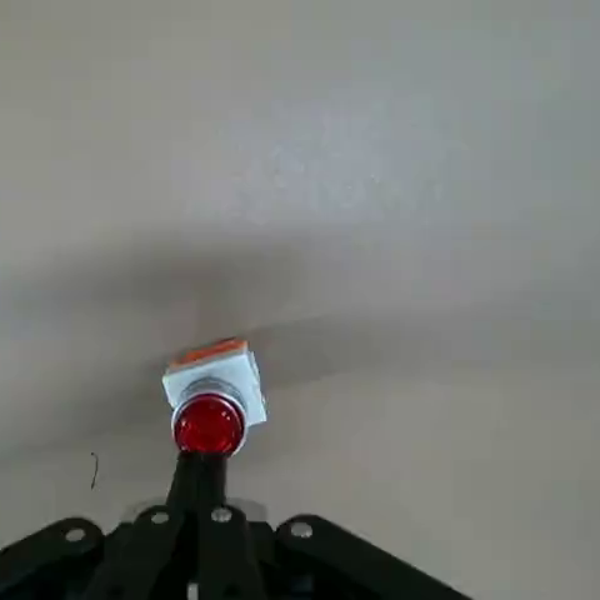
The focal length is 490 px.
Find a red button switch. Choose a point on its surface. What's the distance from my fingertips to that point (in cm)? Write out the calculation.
Where the fingertips would meet: at (206, 471), depth ≈ 15.6 cm
Red button switch: at (209, 424), depth ≈ 16.7 cm
Forward = object depth − fingertip depth = 16.7 − 15.6 = 1.1 cm
Right of the fingertips ≈ 0.0 cm
Down from the fingertips ≈ -1.2 cm
Straight-line distance = √(forward² + right² + down²) = √(1.1² + 0.0² + (-1.2)²) = 1.6 cm
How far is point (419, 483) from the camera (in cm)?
24.9
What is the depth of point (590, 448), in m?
0.243
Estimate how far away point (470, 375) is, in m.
0.239
